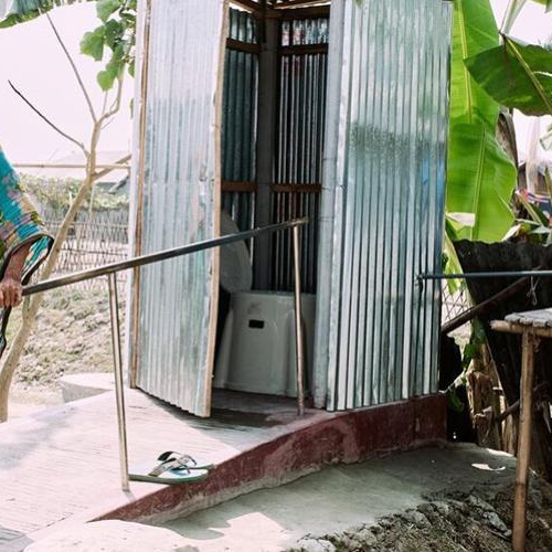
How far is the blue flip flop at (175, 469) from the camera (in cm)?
468.8
